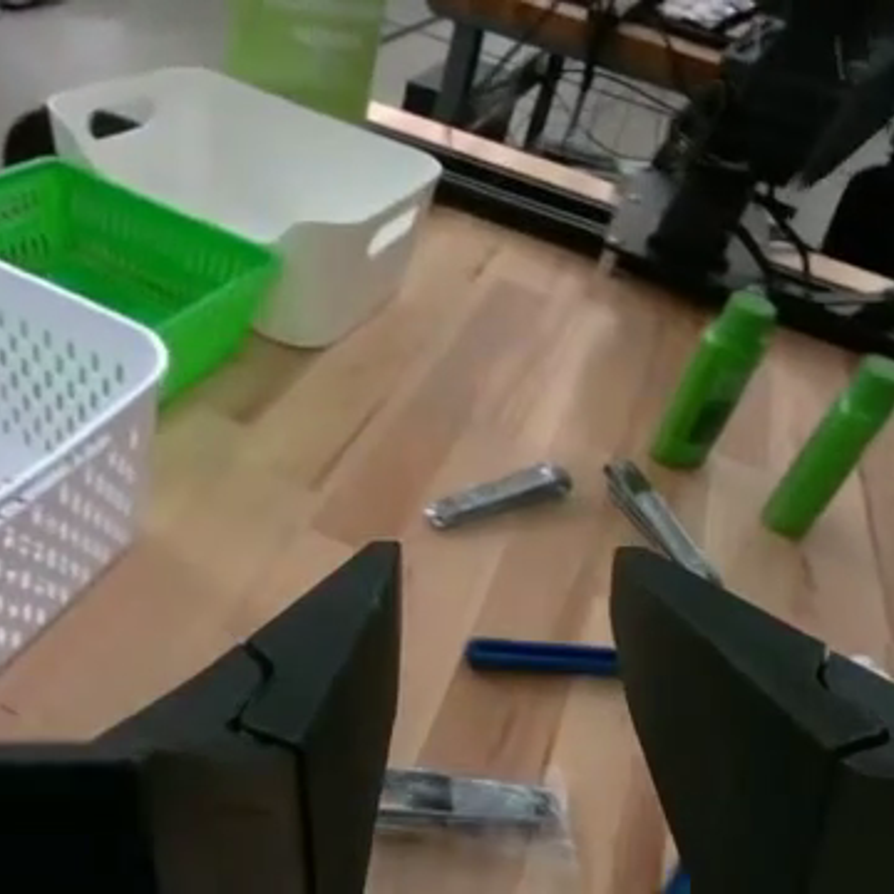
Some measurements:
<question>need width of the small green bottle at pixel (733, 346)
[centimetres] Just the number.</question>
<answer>3.0</answer>
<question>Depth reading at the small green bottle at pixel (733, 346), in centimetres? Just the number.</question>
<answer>39.7</answer>
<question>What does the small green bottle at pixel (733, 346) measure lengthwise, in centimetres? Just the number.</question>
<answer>10.0</answer>
